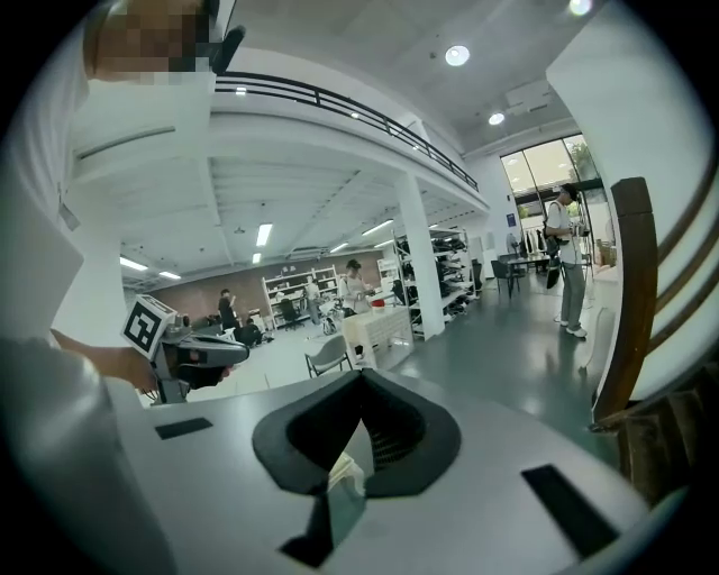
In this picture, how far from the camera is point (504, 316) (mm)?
The z-distance from the camera to point (504, 316) is 2238 mm.

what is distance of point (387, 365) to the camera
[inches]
Point (387, 365) is at a depth of 93.2 in.

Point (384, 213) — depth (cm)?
From the lens, point (384, 213) is about 433.1 cm away.

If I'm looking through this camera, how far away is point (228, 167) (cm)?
The z-distance from the camera to point (228, 167) is 144.1 cm.

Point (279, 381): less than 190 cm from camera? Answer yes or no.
No

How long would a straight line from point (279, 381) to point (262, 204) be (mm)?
Point (279, 381) and point (262, 204) sit about 2991 mm from each other.

